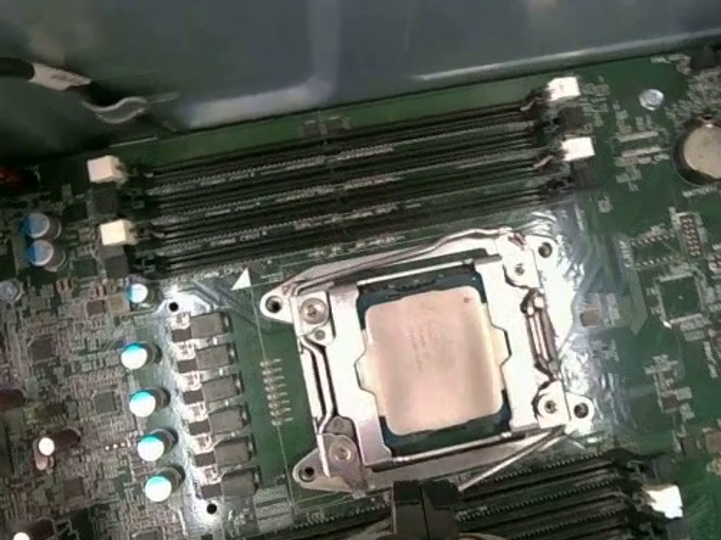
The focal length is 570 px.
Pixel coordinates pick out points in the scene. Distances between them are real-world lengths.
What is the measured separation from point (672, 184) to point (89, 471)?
221 millimetres

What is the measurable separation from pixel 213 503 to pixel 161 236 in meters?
0.087

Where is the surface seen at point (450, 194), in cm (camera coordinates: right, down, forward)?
(3.1, -2.6, 19.5)

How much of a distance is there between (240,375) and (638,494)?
13.4cm

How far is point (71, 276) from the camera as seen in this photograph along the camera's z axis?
0.618 feet

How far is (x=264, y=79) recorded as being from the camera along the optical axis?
18.1cm

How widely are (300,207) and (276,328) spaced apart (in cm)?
4.1

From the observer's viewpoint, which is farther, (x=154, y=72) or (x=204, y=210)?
(x=204, y=210)

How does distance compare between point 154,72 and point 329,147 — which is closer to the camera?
point 154,72

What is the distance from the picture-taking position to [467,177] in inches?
7.67

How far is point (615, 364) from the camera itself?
0.192m

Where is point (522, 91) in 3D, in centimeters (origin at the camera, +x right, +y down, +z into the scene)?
(5.7, -6.3, 20.0)

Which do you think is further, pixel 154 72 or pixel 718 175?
pixel 718 175

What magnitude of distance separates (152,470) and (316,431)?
0.054 meters

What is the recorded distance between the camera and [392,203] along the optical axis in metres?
0.194

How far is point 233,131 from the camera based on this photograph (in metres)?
0.195

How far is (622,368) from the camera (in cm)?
19.2

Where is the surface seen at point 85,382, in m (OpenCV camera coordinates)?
(-0.088, 0.036, 0.185)

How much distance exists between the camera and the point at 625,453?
18.3 cm

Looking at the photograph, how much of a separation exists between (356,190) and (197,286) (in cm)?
6.1

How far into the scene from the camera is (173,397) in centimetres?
18.5
